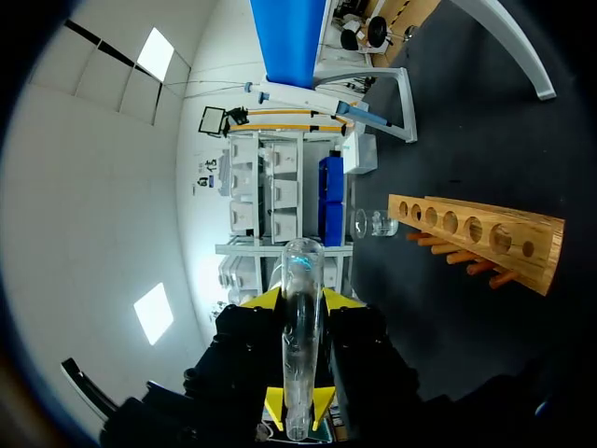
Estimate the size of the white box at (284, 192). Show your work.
Physical size ≈ 24.3 cm
Opposite edges: (284, 180), (285, 208)
Size in pixels = √((285 - 284)² + (208 - 180)²) = 28 px
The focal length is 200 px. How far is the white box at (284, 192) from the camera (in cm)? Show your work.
Distance = focal length · physical size / size in pixels = 200 · 24.3 / 28 = 173.6 cm
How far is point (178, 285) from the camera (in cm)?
228.4
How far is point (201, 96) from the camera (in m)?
2.108
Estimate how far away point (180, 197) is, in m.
2.314
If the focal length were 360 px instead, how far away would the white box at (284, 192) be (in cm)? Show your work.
Distance = focal length · physical size / size in pixels = 360 · 24.3 / 28 = 312.4 cm
